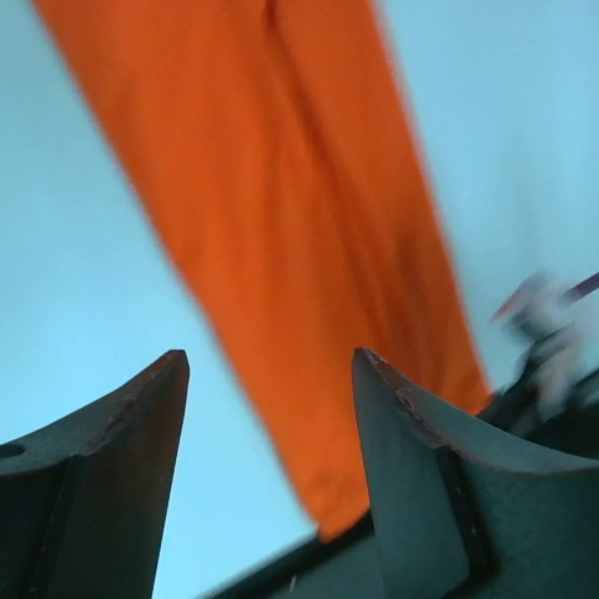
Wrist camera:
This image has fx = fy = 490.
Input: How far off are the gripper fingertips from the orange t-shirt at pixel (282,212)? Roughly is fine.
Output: 20 cm
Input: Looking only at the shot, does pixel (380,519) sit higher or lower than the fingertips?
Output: lower
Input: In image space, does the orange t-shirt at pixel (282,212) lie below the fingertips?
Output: no
